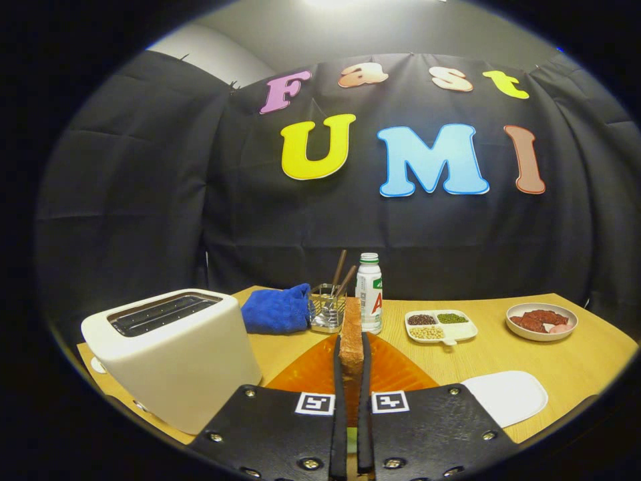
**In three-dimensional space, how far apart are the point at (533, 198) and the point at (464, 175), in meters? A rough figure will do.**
approximately 0.27 meters

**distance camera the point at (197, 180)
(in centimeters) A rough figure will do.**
approximately 93 centimeters

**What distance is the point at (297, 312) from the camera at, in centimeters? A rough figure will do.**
approximately 45 centimeters

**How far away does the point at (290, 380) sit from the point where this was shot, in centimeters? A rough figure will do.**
approximately 8 centimeters

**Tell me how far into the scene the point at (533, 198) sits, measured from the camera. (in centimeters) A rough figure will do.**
approximately 44 centimeters

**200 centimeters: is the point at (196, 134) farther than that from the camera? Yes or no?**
no

